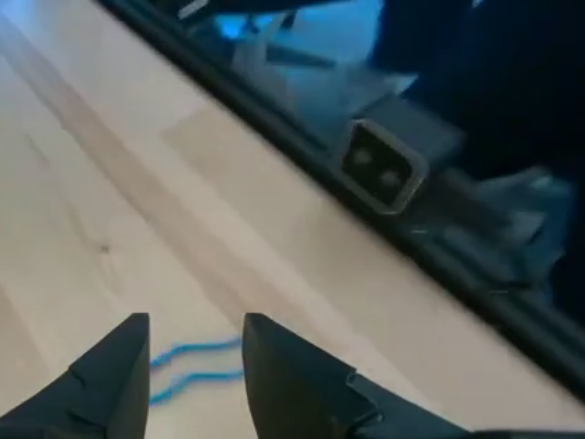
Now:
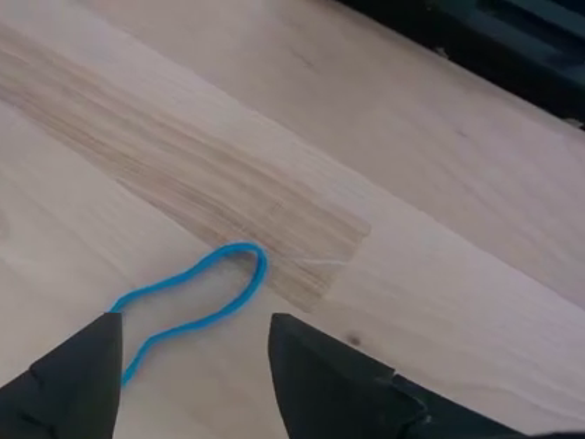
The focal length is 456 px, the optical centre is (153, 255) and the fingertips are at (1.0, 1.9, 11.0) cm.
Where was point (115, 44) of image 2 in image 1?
[217, 207]
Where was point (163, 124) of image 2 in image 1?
[231, 257]
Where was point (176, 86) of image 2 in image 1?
[245, 238]
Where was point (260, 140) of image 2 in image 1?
[286, 281]
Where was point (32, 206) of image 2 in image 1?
[140, 280]
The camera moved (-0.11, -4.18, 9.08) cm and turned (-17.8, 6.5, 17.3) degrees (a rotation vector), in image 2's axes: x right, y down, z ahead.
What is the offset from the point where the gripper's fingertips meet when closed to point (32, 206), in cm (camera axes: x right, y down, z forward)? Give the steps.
Match in image 1: (140, 280)
Lens distortion: small
With the camera's turn undone = (140, 280) rotated by (17.8, -6.5, -17.3) degrees = (73, 148)
Shift in y = 148 - 206 = -58 px
Pixels from centre = 148 - 255 = -107 px
Depth = (focal length · move down - pixels from centre · move ahead) / shift = (456 · (-4.18) - (-107) · 9.08) / (-58) = (-1906.08 - (-971.56)) / (-58) = -934.52 / (-58) = 16.1 cm
Right of the camera = (x - centre x) · depth / focal length = (32 - 153) · 16.1 / 456 = -4.3 cm
Down from the camera = (y - centre y) · depth / focal length = (206 - 255) · 16.1 / 456 = -1.7 cm
Offset = (right, down, depth) - fingertips = (-4.3, -1.7, 16.1) - (1.0, 1.9, 11.0) = (-5.3, -3.6, 5.1) cm
If I closed now, would that point be between the fingertips? no
